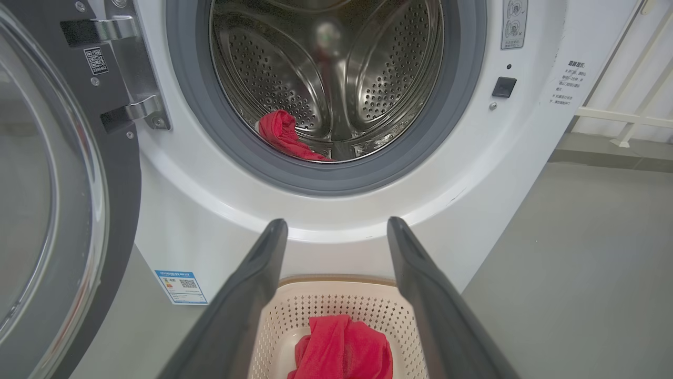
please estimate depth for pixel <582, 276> 25.3 in
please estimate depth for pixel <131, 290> 21.7 in
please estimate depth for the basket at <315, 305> 18.5 in
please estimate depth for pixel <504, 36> 10.2 in
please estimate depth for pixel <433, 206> 14.9 in
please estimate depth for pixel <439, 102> 12.3 in
